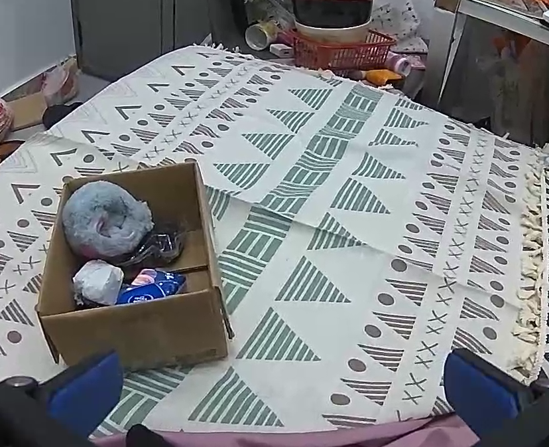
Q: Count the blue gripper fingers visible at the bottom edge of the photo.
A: Two.
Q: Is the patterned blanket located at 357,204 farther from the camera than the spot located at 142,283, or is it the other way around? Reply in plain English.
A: Between the spot located at 142,283 and the patterned blanket located at 357,204, the one that lies farther from the camera is the patterned blanket.
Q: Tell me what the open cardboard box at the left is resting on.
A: The box is resting on a white cloth with a green and grey geometric pattern.
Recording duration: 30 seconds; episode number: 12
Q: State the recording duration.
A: The recording duration is 30 seconds.
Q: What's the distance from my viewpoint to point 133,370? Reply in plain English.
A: From where the picture was taken, point 133,370 is about 43.3 centimeters away.
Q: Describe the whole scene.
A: An open cardboard box holding a fluffy grey-blue ring-shaped item, a blue packet, a white wrapped item and some dark crinkled plastic sits on a patterned cloth with a fringed edge. Behind the cloth are a red basket and assorted household clutter. Two blue gripper fingers show at the bottom corners.
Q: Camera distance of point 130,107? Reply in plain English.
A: The camera is separated from point 130,107 by 79.5 centimeters.
